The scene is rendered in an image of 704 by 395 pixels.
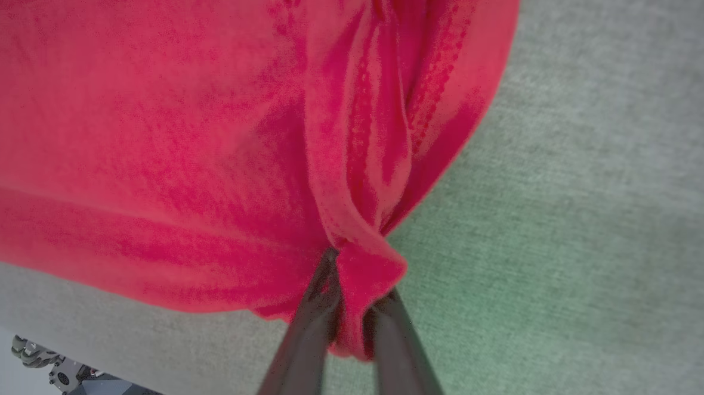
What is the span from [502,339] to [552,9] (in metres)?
0.096

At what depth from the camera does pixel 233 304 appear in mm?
106

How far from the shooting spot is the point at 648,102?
74 mm

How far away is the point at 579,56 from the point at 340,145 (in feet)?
0.206

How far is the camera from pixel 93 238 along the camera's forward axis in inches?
4.21

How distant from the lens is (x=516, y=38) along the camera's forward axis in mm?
73

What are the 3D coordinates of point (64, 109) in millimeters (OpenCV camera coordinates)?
(-96, -30, 93)

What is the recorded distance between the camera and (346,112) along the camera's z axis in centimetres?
7.6

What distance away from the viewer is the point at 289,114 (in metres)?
0.083

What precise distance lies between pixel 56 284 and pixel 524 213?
194mm

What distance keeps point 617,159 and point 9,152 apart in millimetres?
198

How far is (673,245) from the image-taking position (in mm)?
82

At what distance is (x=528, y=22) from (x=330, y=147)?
5.7 cm

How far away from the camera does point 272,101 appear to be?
83 millimetres

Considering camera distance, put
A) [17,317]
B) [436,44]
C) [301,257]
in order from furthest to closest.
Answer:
[17,317] > [301,257] > [436,44]

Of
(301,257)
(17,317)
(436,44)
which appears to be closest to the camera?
(436,44)

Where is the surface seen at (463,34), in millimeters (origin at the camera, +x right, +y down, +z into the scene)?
(27, -39, 71)

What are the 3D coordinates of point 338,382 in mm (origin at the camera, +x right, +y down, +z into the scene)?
(-5, 74, 116)

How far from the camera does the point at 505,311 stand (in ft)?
0.310

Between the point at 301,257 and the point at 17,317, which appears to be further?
the point at 17,317

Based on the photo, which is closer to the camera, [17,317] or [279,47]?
[279,47]

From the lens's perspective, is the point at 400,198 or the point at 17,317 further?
the point at 17,317

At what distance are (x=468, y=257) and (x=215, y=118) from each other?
0.087 m
